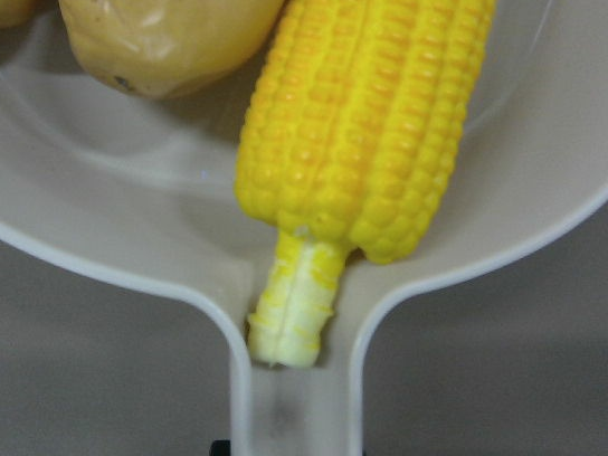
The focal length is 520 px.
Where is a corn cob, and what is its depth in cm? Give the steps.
Position in the image: (351, 134)
Edge pixels: (250, 103), (454, 158)
Size in the image = √((454 − 250)² + (158 − 103)²) = 211 px
Real size ≈ 5.5 cm
Distance = focal length × real size / size in the image = 520 × 5.5 / 211 = 13.6 cm
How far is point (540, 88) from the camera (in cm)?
16.0
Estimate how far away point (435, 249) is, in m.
0.131
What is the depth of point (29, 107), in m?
0.165
